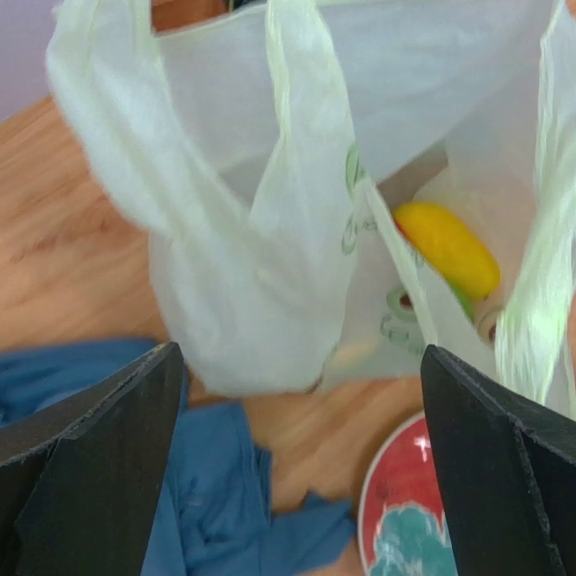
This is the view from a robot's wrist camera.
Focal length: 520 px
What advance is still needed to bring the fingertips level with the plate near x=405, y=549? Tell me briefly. To be level with the plate near x=405, y=549, the gripper must still advance 3.8 cm.
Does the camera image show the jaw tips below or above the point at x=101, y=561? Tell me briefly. In the camera image, the jaw tips are above the point at x=101, y=561.
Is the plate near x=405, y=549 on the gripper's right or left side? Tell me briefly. For alignment with the plate near x=405, y=549, the direction of travel is right.
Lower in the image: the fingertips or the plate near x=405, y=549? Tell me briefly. The plate near x=405, y=549 is lower in the image.
